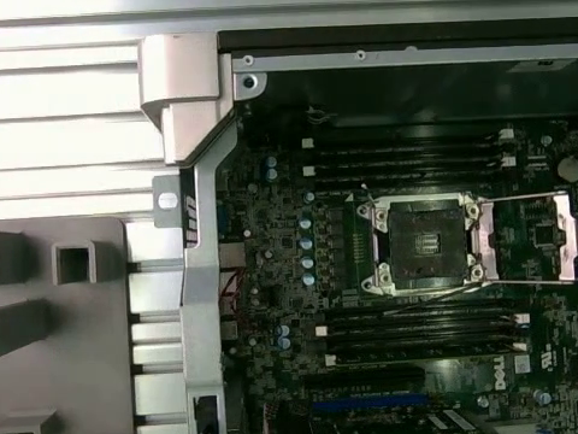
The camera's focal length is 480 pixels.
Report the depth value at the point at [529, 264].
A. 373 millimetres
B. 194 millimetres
A
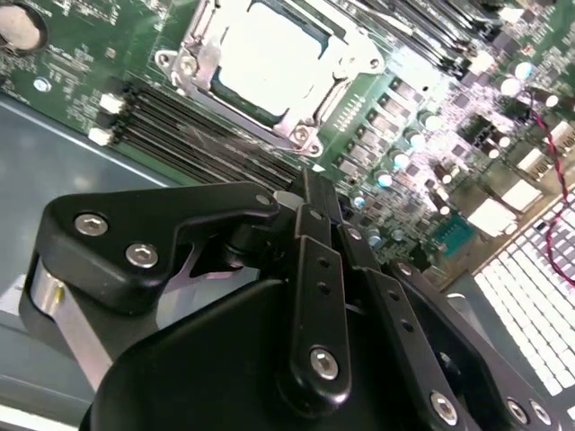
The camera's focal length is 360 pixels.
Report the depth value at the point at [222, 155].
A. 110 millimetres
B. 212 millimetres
B
